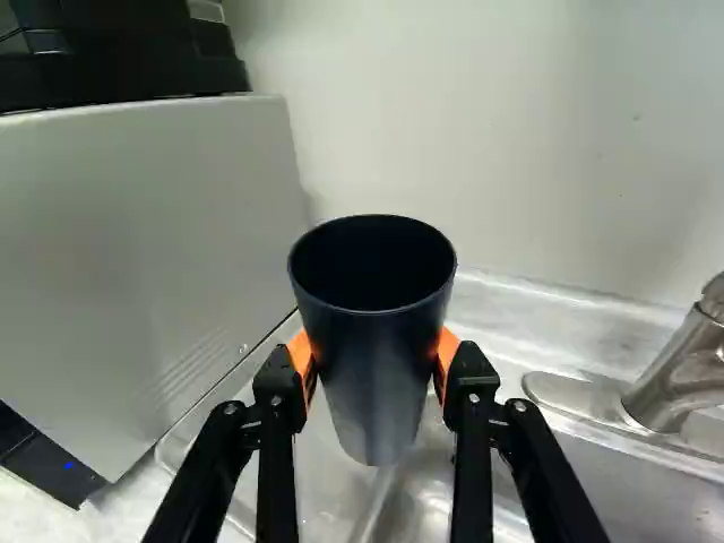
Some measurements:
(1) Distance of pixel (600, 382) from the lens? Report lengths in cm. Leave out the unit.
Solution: 35
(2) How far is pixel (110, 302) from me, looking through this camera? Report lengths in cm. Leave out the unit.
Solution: 22
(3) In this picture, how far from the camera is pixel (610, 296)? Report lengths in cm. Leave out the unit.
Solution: 36
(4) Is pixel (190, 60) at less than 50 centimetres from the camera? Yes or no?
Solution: yes
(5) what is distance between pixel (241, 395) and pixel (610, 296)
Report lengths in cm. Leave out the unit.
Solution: 50
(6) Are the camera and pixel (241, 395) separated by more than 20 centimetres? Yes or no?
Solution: yes
